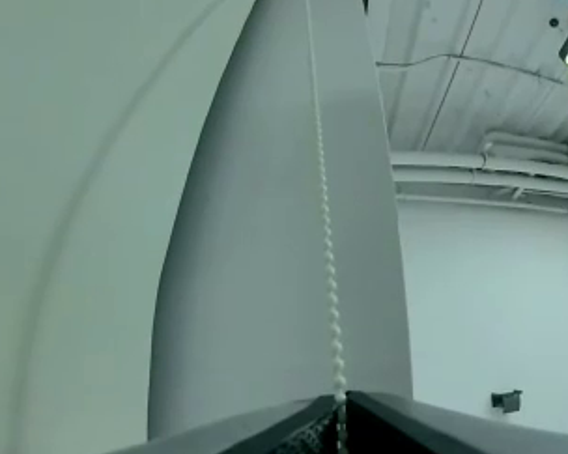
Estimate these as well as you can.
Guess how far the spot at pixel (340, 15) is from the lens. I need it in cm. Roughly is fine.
43 cm

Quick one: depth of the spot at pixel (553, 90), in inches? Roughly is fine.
48 in

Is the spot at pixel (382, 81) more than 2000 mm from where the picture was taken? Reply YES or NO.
NO

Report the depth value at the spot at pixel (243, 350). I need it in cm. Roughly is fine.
21 cm

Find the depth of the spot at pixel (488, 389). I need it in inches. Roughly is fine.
49 in

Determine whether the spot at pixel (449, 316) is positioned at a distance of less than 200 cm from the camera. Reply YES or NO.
YES

